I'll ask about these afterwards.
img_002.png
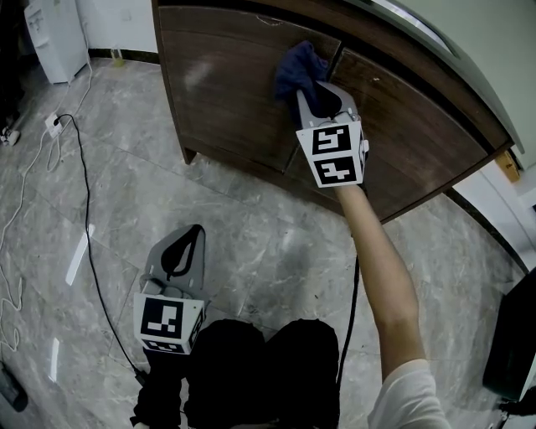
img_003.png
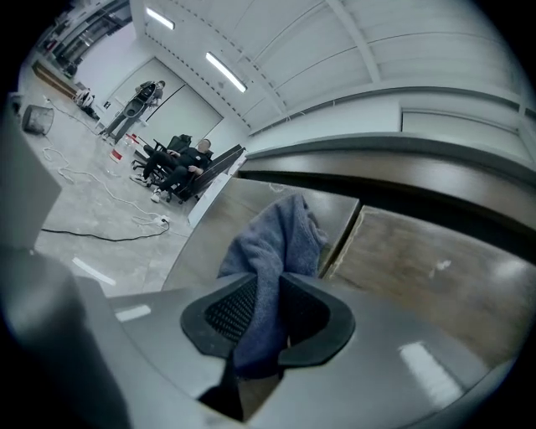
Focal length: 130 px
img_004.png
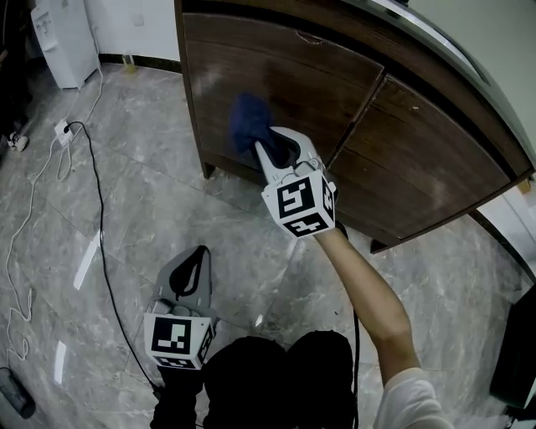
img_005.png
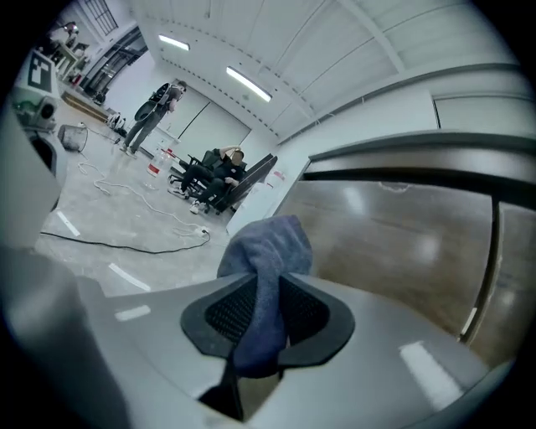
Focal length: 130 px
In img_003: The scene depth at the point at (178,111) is two hundred thirty-nine centimetres.
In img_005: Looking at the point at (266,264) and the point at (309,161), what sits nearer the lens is the point at (266,264).
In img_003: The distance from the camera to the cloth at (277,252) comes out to eleven centimetres.
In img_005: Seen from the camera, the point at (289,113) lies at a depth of two hundred fifty centimetres.
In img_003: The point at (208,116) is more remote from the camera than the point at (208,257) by two hundred sixty-three centimetres.
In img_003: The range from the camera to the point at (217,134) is three hundred eleven centimetres.
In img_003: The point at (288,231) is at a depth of twelve centimetres.
